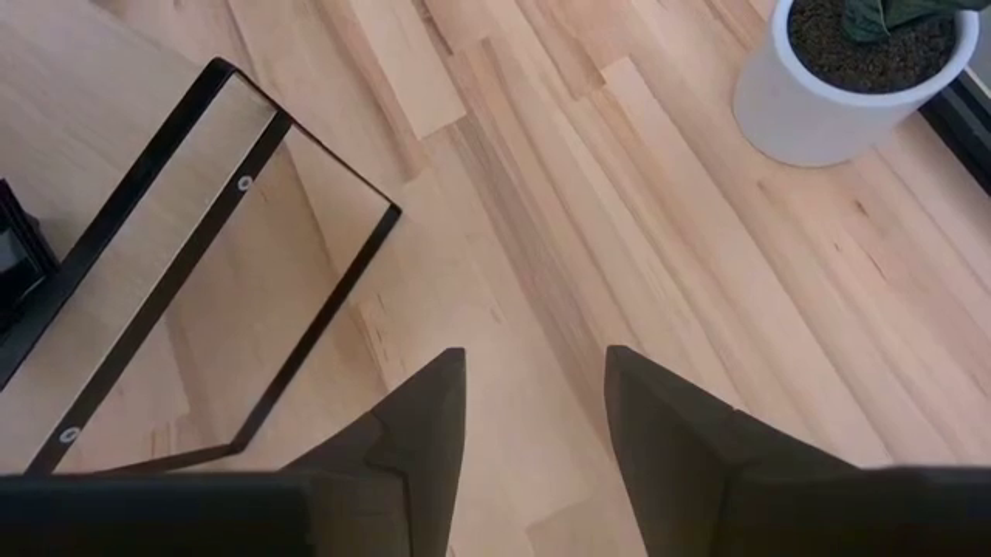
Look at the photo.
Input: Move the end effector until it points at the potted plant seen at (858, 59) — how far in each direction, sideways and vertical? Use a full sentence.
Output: To face the potted plant seen at (858, 59) head-on, the hand should translate 18.1 centimetres to the right and 7.4 centimetres up.
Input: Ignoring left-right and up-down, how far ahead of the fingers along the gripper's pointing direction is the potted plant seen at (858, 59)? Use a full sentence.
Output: Along where the gripper points, the separation between its tips and the potted plant seen at (858, 59) is 18.9 centimetres.
